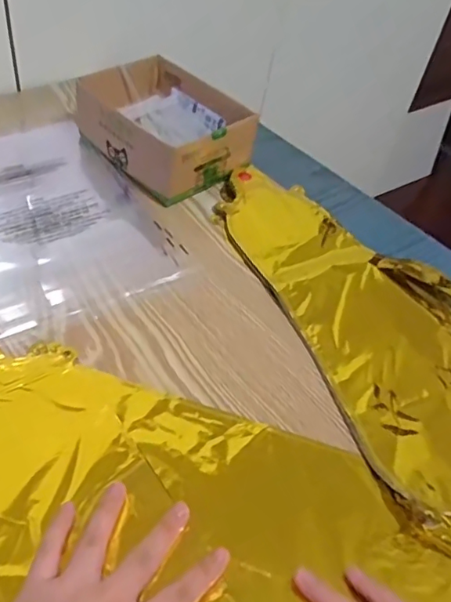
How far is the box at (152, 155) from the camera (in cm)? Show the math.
Endpoints: (78, 78), (228, 176)
Physical size ≈ 20.4 cm
Size in the image = √((228 − 78)² + (176 − 78)²) = 179 px
Focal length ≈ 540 px
Distance from the camera = focal length × physical size ÷ size in the image = 540 × 20.4 ÷ 179 = 61.5 cm
